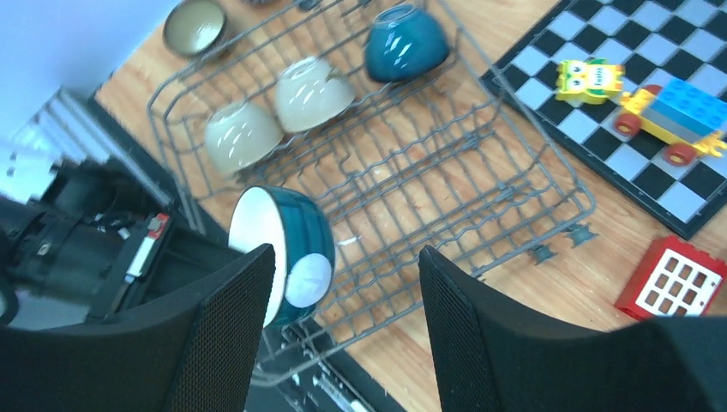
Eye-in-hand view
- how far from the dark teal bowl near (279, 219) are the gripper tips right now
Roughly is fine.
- 125 mm
